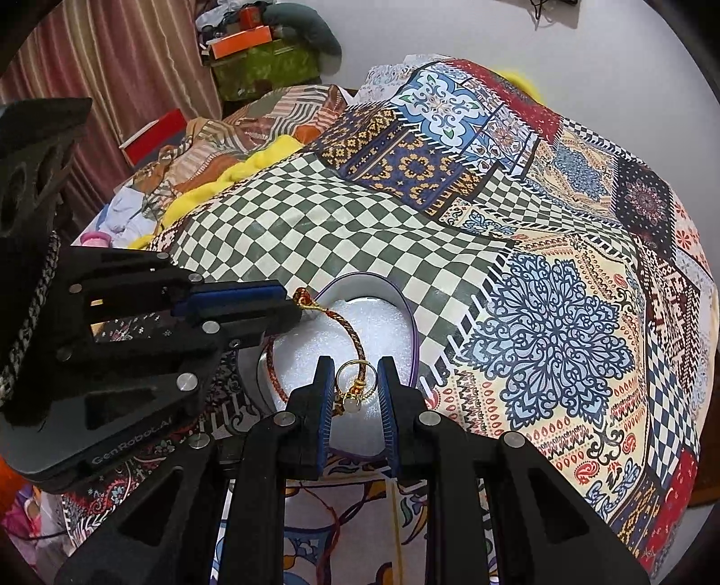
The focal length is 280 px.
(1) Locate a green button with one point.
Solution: No green button in this image
